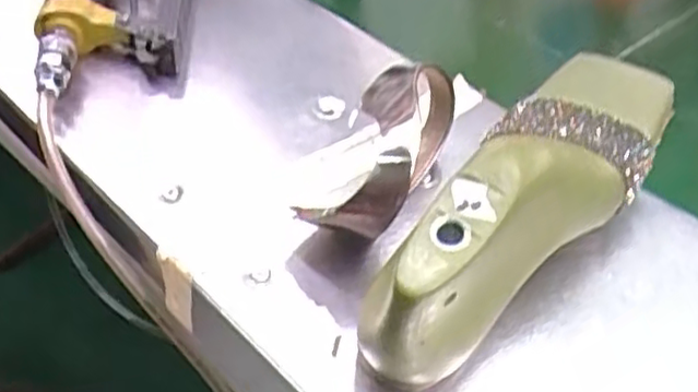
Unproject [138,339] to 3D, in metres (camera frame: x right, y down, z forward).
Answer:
(-0.368, 0.250, 1.310)

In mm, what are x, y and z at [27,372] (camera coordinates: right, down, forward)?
(-579, 319, 1348)

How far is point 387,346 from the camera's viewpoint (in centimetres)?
32.1

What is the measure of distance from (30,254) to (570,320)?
1094 mm

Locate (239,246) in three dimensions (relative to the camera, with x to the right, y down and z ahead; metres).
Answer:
(-0.095, 0.044, 0.652)

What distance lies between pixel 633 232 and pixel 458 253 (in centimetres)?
18.9

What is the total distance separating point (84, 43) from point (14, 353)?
3.263 ft

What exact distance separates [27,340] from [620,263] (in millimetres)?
1186

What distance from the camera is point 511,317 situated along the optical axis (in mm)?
383

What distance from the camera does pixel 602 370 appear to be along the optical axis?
0.38 meters

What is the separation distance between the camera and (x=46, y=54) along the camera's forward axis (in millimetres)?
505

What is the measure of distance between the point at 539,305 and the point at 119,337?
1065 mm

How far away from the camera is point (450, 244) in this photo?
30.0 centimetres

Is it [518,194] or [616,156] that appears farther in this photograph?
[616,156]

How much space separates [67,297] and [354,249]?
40.12 inches

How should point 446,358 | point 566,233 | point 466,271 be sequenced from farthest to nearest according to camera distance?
point 566,233, point 446,358, point 466,271

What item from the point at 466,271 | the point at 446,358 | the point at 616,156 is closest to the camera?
the point at 466,271

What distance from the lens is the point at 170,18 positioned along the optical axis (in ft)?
1.71

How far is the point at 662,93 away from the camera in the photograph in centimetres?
42.0

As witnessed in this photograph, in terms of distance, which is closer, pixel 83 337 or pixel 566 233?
pixel 566 233

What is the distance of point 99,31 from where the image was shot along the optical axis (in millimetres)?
532

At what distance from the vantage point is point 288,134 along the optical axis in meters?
0.47

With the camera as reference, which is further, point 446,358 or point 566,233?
point 566,233
